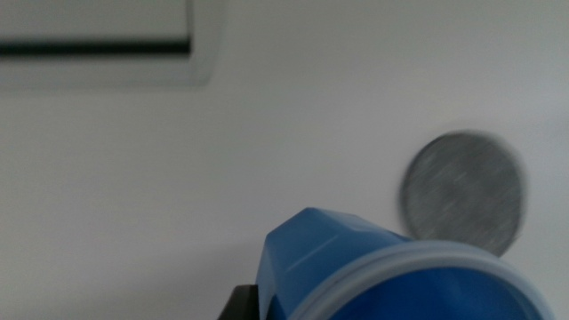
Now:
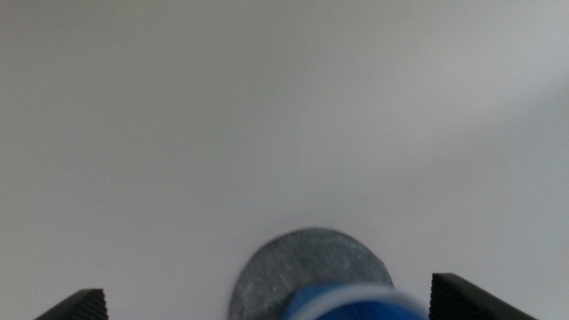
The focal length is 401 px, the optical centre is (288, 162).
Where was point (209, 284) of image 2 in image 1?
[405, 133]
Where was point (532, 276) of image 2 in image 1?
out of view
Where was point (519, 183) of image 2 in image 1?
out of view
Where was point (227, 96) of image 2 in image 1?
out of view
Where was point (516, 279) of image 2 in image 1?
out of view
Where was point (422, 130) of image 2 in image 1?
out of view
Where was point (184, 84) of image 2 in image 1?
out of view
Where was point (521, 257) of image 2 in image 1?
out of view
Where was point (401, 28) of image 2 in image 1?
out of view
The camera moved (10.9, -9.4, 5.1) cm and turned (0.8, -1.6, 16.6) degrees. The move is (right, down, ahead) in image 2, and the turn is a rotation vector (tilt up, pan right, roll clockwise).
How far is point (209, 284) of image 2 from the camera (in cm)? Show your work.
Match in image 1: (405, 133)
Lens distortion: small
With the camera's turn undone = (405, 133) rotated by (-0.8, 1.6, -16.6) degrees = (404, 104)
Parallax in x = 404 - 209 = 195 px
Pixels from centre = 404 - 288 = 116 px
Depth = (focal length * move right - pixels from centre * move ahead) / parallax = (401 * 10.9 - 116 * 5.1) / 195 = (4370.9 - 591.6) / 195 = 3779.3 / 195 = 19.4 cm
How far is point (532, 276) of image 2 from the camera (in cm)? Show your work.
Match in image 1: out of view, so can't triangulate
Depth: about 20.6 cm
